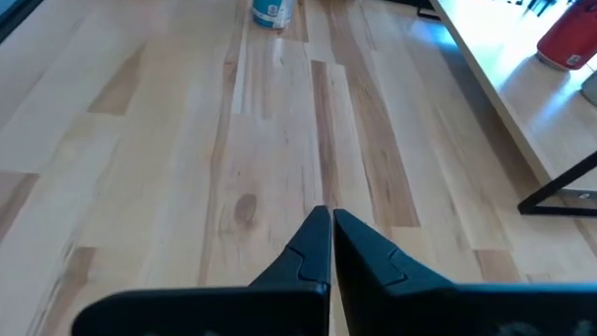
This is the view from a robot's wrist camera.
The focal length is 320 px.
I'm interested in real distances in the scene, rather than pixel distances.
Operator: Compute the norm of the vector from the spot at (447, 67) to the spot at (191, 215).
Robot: Approx. 41.5 centimetres.
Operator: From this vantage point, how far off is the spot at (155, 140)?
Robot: Approx. 28.4 centimetres.
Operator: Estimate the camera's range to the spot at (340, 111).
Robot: Approx. 35.4 centimetres.
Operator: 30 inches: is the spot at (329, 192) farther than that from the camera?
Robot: No.
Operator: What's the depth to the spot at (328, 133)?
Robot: Approx. 33.0 centimetres.
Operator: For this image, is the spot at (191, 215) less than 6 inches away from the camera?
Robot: No.
